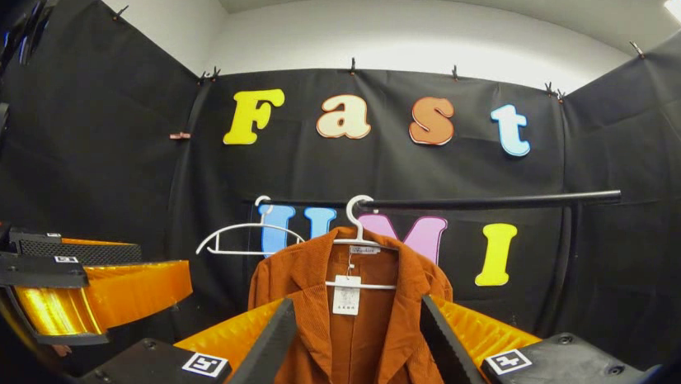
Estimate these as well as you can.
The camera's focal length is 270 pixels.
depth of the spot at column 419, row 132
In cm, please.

106 cm

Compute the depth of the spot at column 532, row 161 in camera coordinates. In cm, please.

96 cm

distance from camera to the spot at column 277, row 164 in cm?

109 cm

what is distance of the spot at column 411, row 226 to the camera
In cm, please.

98 cm

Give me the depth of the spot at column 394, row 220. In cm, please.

100 cm

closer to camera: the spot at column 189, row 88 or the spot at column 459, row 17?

The spot at column 189, row 88

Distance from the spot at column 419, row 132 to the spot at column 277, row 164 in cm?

62 cm

